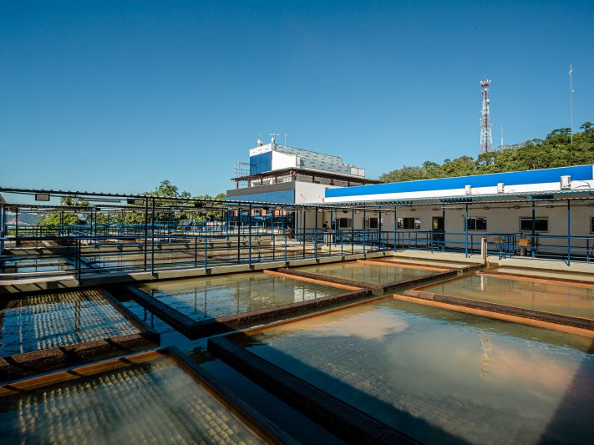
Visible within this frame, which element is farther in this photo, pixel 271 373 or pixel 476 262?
pixel 476 262

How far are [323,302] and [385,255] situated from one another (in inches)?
427

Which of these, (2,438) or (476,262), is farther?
(476,262)

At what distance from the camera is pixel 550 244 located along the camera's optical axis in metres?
17.3

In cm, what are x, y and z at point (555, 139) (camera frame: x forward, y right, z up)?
(5327, 3906, 1249)

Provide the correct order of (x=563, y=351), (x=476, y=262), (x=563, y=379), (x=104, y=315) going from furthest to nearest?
(x=476, y=262)
(x=104, y=315)
(x=563, y=351)
(x=563, y=379)

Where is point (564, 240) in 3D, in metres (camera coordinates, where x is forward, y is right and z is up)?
(16.97, 12.84, -0.89)

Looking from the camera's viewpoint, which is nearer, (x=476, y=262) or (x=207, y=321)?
(x=207, y=321)

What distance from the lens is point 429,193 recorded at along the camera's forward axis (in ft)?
61.4

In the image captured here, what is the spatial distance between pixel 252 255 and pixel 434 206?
11061 mm

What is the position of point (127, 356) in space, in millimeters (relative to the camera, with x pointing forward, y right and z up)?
(4662, -2326, -1831)

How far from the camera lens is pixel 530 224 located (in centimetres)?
1796

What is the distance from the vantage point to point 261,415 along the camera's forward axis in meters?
3.23

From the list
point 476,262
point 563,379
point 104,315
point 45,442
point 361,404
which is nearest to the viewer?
point 45,442

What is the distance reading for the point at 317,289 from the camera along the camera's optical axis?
9.69 meters

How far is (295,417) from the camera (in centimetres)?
353

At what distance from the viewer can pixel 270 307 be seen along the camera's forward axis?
23.4 ft

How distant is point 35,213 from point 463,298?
22.8m

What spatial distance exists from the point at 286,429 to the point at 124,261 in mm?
12457

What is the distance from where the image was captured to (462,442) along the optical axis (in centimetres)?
311

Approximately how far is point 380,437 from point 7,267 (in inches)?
568

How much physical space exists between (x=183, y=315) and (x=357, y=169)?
59889 mm

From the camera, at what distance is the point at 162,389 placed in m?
3.86
